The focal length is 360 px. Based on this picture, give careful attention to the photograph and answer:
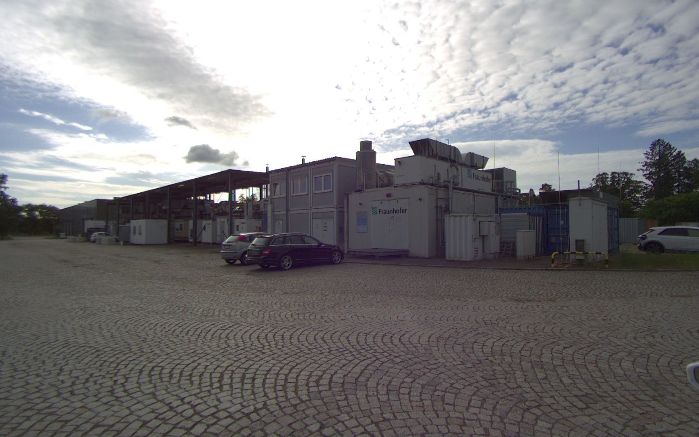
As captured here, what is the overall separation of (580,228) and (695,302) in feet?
26.2

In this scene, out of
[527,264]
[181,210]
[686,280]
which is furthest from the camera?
[181,210]

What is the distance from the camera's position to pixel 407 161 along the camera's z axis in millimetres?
18752

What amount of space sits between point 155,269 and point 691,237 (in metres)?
25.9

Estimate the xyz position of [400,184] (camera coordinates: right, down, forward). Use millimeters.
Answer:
(2689, -1725, 19047)

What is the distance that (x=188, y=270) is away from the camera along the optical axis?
47.5 ft

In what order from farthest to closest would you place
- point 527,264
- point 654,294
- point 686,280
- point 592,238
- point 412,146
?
1. point 412,146
2. point 592,238
3. point 527,264
4. point 686,280
5. point 654,294

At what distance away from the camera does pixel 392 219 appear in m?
19.3

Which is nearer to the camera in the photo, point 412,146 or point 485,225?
point 485,225

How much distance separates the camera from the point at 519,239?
53.7ft

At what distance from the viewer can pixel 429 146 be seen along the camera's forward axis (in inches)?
784

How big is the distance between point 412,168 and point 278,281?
1012cm

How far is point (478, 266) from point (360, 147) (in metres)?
10.4

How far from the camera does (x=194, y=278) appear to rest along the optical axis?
11925 millimetres

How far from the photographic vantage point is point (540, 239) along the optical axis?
64.5 feet

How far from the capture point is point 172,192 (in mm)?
52223

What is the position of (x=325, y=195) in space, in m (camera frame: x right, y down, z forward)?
(-1.55, -1.42, 23.10)

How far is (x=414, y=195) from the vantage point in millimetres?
18451

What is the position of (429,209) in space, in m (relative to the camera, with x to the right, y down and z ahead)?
(4.04, -0.44, 18.29)

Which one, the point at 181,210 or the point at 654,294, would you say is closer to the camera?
the point at 654,294

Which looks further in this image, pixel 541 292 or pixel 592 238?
pixel 592 238

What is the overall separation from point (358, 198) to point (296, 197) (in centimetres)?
586

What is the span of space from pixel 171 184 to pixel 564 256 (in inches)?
1753
